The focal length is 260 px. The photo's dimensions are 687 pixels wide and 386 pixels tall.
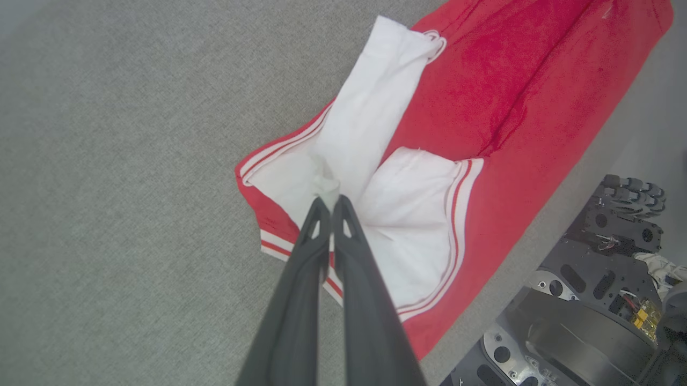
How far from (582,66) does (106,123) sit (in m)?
0.419

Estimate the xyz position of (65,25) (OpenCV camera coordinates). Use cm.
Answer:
(-25.4, -14.5, 22.1)

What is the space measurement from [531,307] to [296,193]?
44.1 cm

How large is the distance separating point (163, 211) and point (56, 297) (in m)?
0.104

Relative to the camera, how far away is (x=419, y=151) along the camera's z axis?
21.1 centimetres

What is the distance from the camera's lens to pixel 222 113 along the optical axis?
0.683ft

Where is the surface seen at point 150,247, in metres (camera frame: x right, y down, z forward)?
(-0.145, 0.047, 0.192)

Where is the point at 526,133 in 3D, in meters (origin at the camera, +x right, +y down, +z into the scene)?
(0.156, -0.044, 0.223)

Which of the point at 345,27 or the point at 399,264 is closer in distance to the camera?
the point at 399,264

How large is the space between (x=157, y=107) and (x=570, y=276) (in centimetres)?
69.4

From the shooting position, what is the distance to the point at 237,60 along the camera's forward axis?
215 mm

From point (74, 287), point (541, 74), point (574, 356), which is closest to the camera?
point (74, 287)

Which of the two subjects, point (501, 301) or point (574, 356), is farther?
point (574, 356)

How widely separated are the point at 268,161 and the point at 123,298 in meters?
0.147

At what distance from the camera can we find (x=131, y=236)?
19.3 cm

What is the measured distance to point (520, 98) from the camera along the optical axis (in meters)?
0.228

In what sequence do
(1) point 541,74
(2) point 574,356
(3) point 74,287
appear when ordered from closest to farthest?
1. (3) point 74,287
2. (1) point 541,74
3. (2) point 574,356

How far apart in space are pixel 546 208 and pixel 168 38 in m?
0.362

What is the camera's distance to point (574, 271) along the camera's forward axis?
49.6 centimetres

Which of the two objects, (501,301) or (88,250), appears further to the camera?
(501,301)

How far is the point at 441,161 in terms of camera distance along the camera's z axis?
211 millimetres

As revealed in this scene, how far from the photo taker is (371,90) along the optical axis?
0.208 metres

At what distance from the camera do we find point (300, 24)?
8.74 inches
